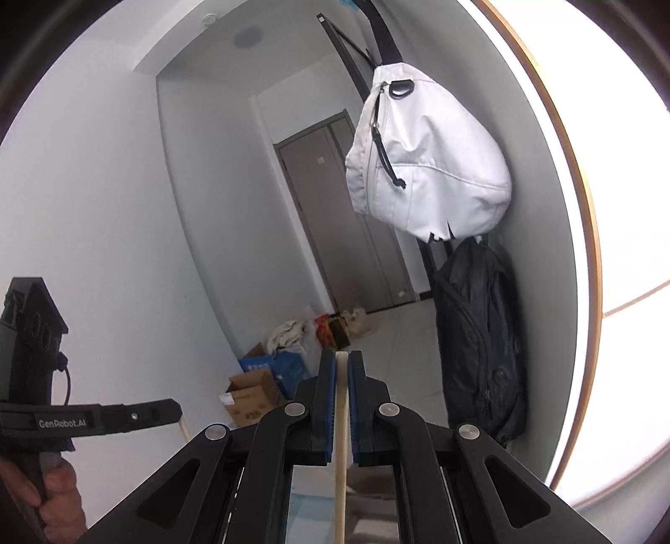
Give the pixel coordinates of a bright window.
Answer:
(628, 293)

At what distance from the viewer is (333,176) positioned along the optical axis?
91.13 inches

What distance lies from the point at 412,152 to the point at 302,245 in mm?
2359

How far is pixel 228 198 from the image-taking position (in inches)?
65.22

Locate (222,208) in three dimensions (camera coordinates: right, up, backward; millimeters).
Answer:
(-827, 571, -1585)

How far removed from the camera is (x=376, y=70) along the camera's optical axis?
0.249 meters

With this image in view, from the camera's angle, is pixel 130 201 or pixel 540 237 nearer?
pixel 540 237

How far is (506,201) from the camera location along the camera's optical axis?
0.834 feet

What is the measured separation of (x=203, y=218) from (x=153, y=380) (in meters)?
1.002

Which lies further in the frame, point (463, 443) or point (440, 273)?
point (440, 273)

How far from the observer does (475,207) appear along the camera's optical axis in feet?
0.918

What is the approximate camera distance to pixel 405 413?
0.255ft

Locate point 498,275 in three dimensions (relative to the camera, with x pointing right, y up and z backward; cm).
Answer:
(24.0, 2.3, -34.7)

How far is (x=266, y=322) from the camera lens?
1743 millimetres

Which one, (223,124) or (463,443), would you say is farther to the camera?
(223,124)

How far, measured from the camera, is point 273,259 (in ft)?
6.686

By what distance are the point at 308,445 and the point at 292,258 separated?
232.3 centimetres

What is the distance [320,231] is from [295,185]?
0.555m
